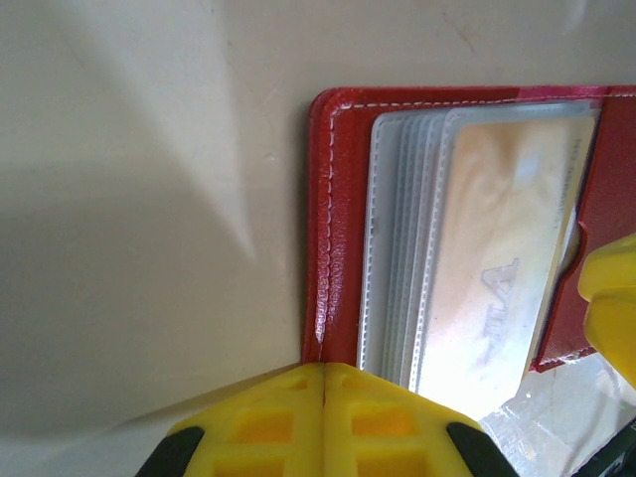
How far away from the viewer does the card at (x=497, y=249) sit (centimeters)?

9.8 centimeters

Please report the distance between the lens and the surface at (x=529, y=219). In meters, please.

0.101 meters

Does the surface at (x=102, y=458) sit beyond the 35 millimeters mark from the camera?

Yes

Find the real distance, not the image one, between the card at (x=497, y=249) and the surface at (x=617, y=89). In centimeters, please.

6.8 centimeters

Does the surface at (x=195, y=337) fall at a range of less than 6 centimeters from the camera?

No

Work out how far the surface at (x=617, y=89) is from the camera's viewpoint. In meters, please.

0.117 meters

